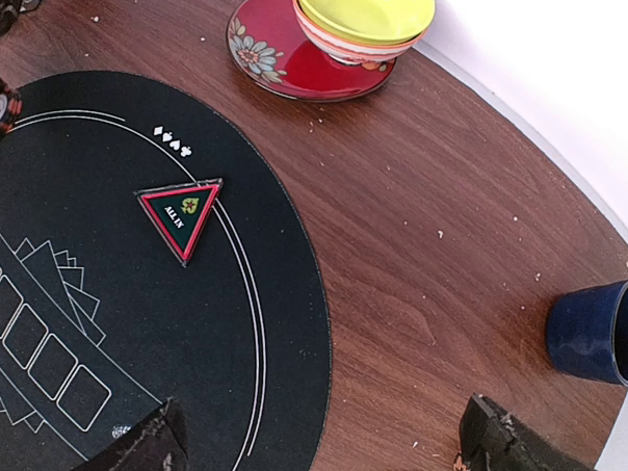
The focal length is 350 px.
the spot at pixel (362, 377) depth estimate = 24 cm
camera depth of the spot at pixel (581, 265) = 29 cm
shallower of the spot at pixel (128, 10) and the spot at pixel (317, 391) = the spot at pixel (317, 391)
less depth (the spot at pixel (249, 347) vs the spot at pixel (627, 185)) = the spot at pixel (249, 347)
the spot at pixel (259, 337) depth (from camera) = 24 cm
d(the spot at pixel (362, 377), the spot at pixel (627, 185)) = 36 cm
